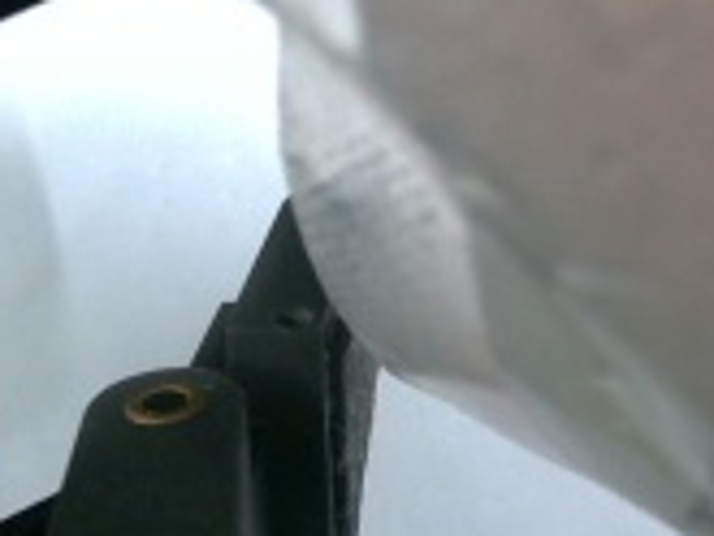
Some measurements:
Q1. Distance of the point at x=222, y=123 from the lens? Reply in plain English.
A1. The point at x=222, y=123 has a depth from the camera of 0.306 m.

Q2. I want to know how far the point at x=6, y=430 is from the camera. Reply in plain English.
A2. From the viewpoint of this photo, the point at x=6, y=430 is 0.260 m away.

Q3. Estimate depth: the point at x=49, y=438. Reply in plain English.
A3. Judging by eye, the point at x=49, y=438 is 0.254 m from the camera.

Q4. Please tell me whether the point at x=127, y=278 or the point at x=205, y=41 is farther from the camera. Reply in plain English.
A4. Of the point at x=127, y=278 and the point at x=205, y=41, the more remote from the camera is the point at x=205, y=41.

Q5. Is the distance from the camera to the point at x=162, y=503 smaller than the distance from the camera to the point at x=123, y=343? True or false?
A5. True.

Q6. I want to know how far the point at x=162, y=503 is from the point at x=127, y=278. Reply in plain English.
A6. distance from the point at x=162, y=503 to the point at x=127, y=278 is roughly 0.219 m

